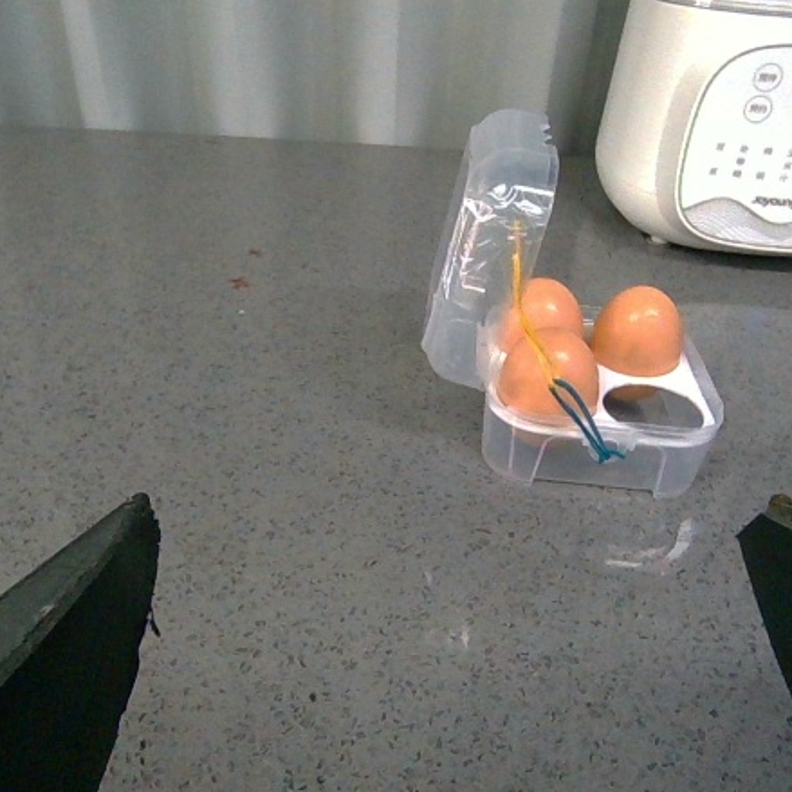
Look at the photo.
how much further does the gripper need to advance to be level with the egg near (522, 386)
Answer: The egg near (522, 386): 17.9 centimeters.
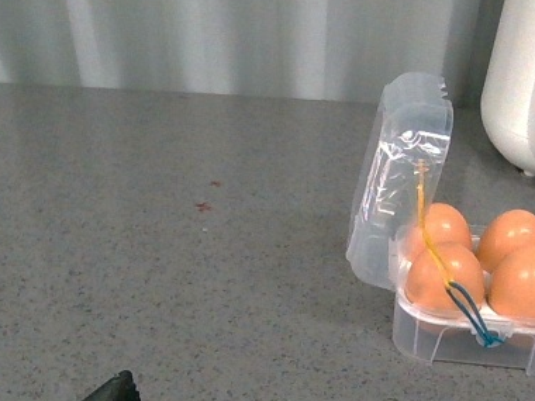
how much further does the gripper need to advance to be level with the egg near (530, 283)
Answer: The egg near (530, 283): 17.3 centimeters.
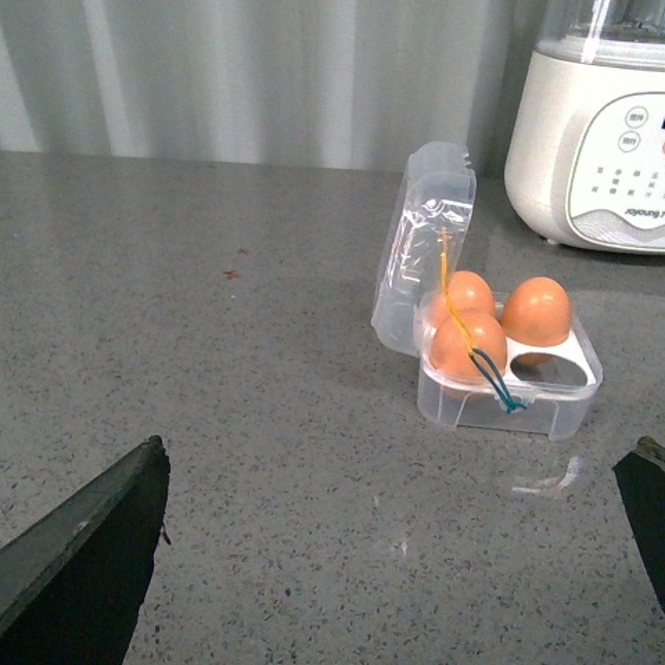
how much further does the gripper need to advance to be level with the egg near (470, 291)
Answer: The egg near (470, 291): 22.6 centimeters.
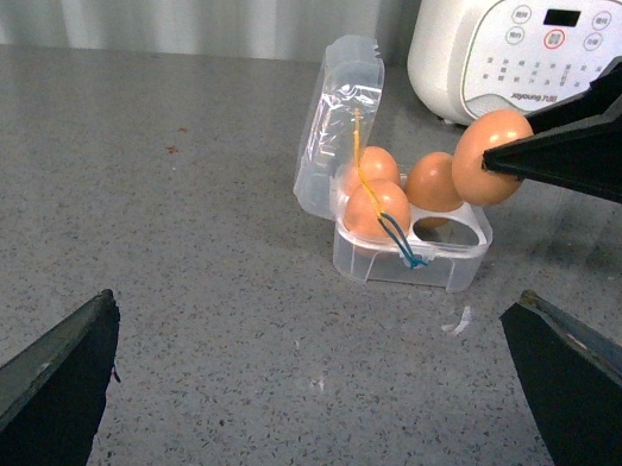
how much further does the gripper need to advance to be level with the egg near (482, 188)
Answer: The egg near (482, 188): 16.5 centimeters.
